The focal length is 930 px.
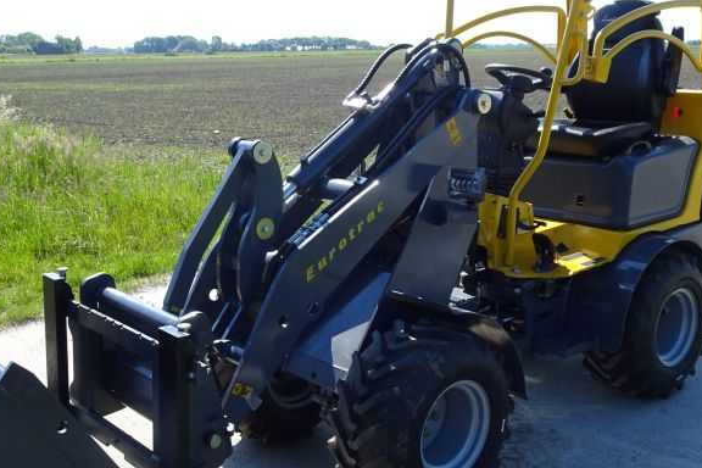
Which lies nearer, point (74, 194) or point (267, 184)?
point (267, 184)

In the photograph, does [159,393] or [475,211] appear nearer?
[159,393]

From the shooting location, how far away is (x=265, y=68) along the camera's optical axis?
6858cm

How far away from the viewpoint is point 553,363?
6151 mm

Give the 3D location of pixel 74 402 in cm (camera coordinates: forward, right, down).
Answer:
(382, -113, 69)

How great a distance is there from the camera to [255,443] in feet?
16.3

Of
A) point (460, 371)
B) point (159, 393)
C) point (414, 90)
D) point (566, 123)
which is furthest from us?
point (566, 123)

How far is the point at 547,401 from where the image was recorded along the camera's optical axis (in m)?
5.55

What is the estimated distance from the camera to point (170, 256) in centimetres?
847

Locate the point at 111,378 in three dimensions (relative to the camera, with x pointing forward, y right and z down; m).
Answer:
(3.76, -0.97, 0.58)

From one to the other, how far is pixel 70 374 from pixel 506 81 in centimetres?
278

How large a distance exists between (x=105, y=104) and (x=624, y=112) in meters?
30.0

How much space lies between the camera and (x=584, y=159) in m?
5.67

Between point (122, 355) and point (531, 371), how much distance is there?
314 cm

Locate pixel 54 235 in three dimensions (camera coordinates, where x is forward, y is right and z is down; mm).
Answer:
(8899, -2841, 17)

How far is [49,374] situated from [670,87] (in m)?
4.10

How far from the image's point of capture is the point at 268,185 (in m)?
4.14

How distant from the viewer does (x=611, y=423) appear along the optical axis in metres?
5.25

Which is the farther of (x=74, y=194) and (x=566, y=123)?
(x=74, y=194)

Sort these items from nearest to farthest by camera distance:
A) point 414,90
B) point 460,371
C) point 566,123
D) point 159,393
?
1. point 159,393
2. point 460,371
3. point 414,90
4. point 566,123

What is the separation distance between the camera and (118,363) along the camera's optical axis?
372cm

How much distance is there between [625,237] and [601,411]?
40.5 inches

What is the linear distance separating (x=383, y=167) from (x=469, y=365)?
1.05 meters
